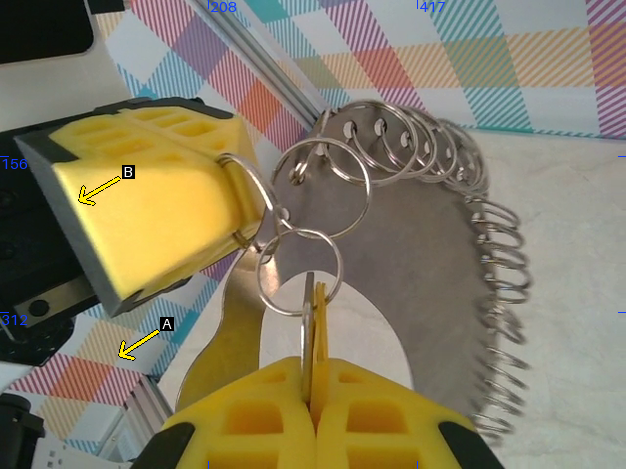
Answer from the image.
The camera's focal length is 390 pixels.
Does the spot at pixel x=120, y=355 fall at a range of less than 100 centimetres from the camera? yes
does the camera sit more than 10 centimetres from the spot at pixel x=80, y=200 no
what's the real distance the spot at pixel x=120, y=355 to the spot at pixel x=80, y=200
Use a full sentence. distance from the spot at pixel x=120, y=355 to the spot at pixel x=80, y=200 is roughly 86.3 centimetres
